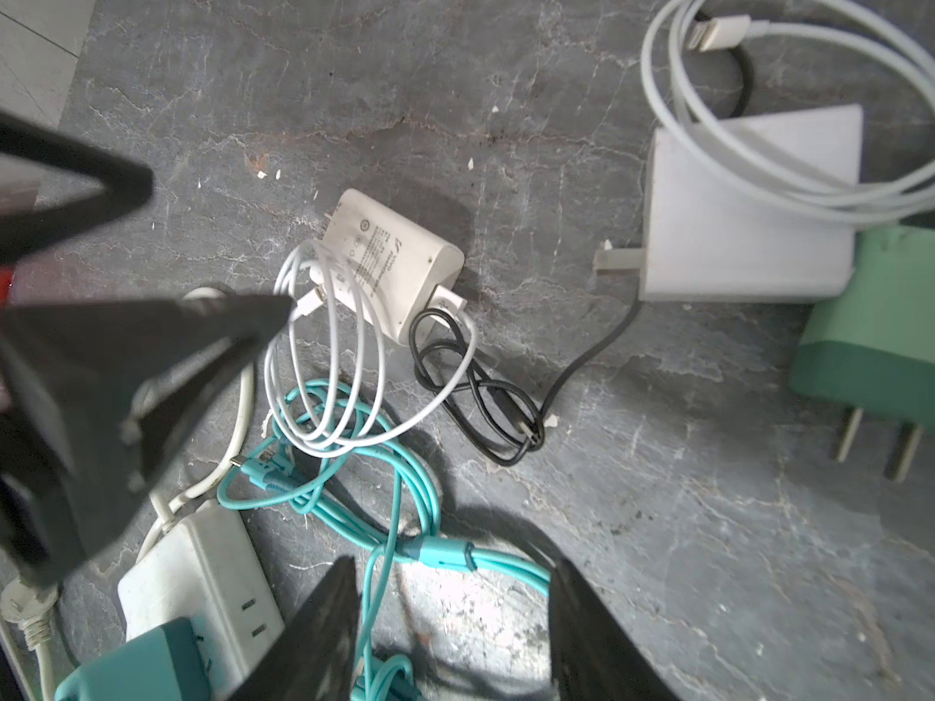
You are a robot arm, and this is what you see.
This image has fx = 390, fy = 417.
> Reading across the image the way English is read, which one comes earlier, the power strip at column 202, row 583 or the green plug at column 912, row 339?
the power strip
> If you ran np.fliplr on the photo, which side would the power strip at column 202, row 583 appear on, left or right?
right
> Tapping the green plug at column 912, row 339 on its right edge sends it which way, away from the centre or toward the centre of the image?
toward the centre
> Turn the image a quarter turn counterclockwise. Which of the power strip at column 202, row 583 or the green plug at column 912, row 339 would then be further left?
the green plug
> In a depth map where nearer surfaces are rendered brighter, which of the power strip at column 202, row 583 or the green plug at column 912, row 339 would appear darker?
the power strip
